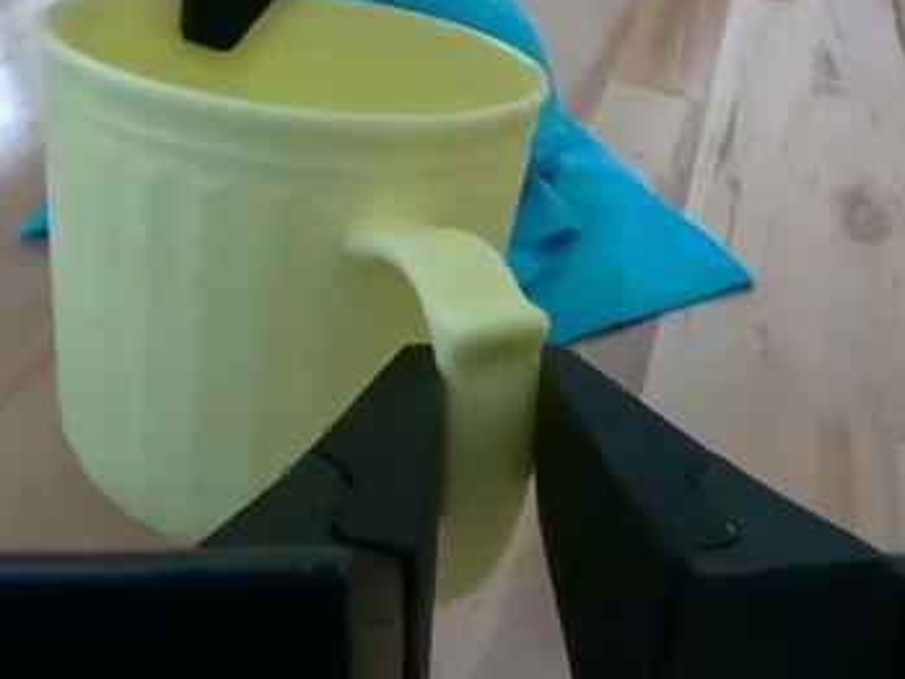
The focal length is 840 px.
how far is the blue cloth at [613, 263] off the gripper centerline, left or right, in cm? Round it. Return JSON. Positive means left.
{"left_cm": -5}

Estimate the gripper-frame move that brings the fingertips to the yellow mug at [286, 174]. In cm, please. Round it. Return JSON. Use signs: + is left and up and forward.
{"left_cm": 3, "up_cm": 3, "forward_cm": 0}

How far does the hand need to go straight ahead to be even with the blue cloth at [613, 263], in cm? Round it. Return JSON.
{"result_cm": 16}

